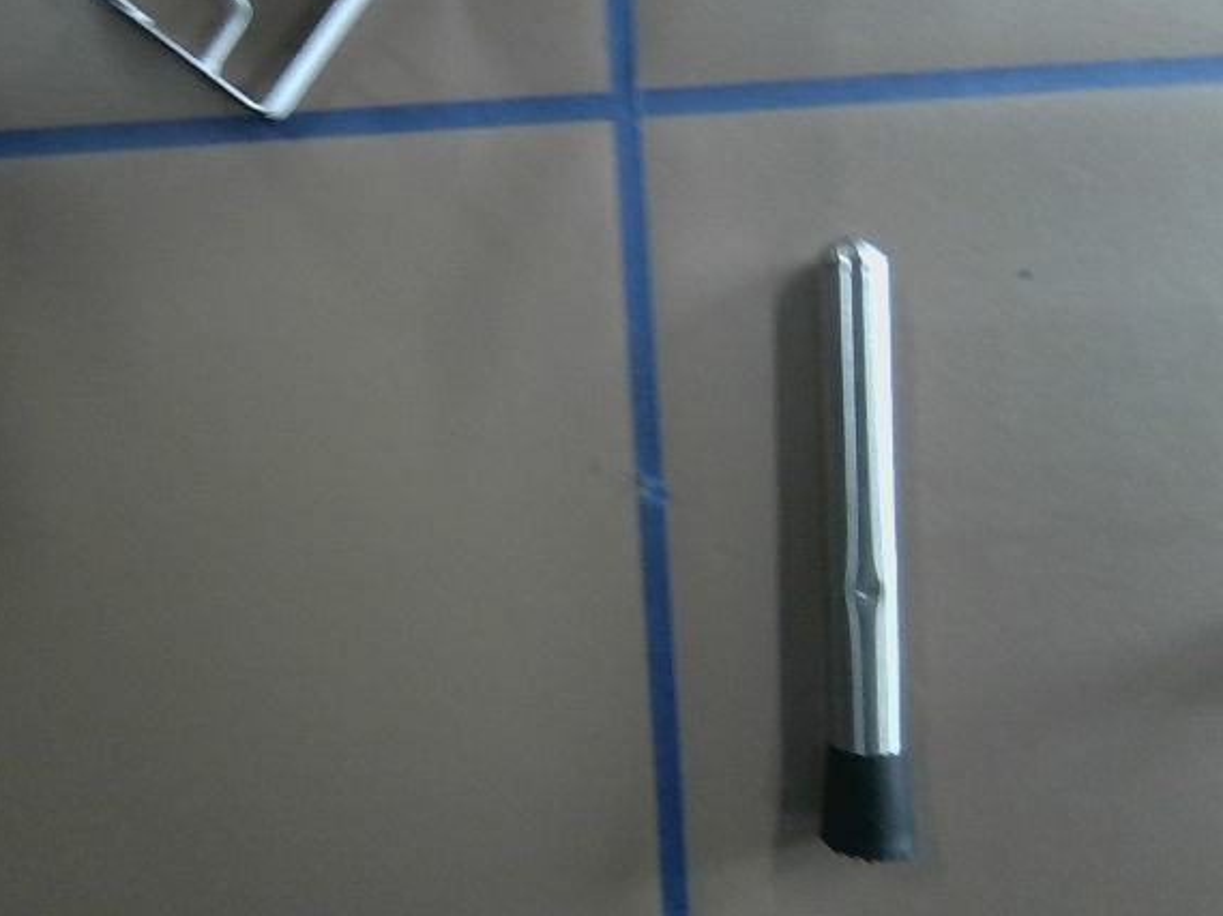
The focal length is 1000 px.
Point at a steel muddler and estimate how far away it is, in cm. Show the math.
Pixel: (863, 573)
Endpoints: (867, 241), (867, 861)
Span in pixels = 861 - 241 = 620 px
True span ~ 21.5 cm
Distance from the camera = focal length * true span / span in pixels = 1000 * 21.5 / 620 = 34.7 cm
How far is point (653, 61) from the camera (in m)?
0.352
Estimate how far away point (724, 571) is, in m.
0.357
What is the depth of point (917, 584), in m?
0.353
